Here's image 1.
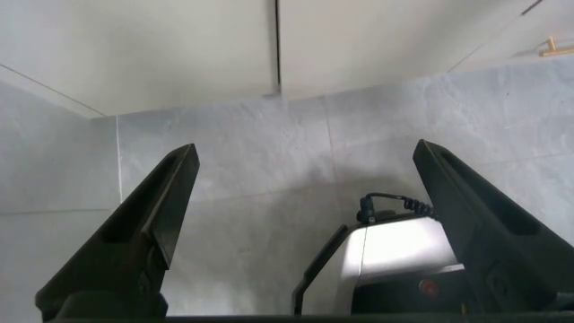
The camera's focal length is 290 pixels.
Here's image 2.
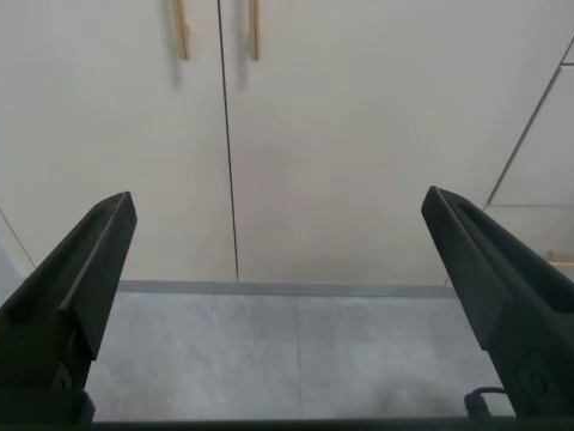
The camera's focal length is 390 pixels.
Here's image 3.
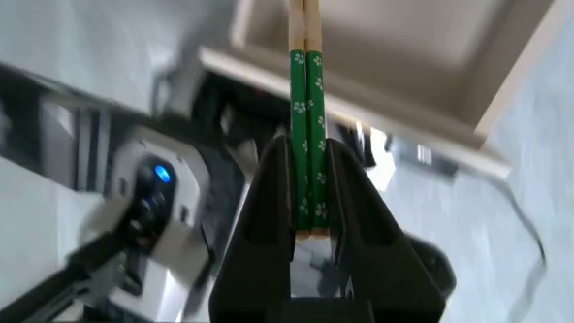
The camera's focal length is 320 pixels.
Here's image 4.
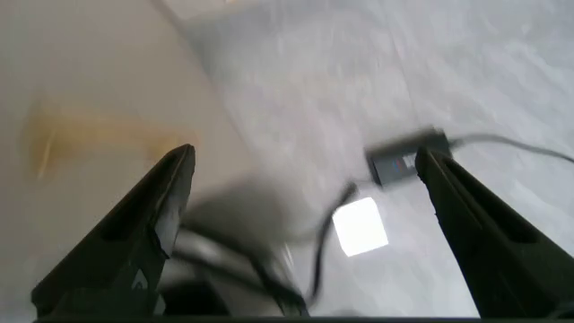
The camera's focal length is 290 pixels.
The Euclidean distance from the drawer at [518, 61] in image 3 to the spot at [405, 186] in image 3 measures 23.0 in.
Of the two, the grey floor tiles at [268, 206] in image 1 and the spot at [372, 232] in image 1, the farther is the grey floor tiles at [268, 206] in image 1.
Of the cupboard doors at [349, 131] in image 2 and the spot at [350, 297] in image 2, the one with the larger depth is the spot at [350, 297] in image 2.
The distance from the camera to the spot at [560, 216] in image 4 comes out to 29.9 in.
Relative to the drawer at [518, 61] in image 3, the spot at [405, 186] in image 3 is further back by 21.6 in.
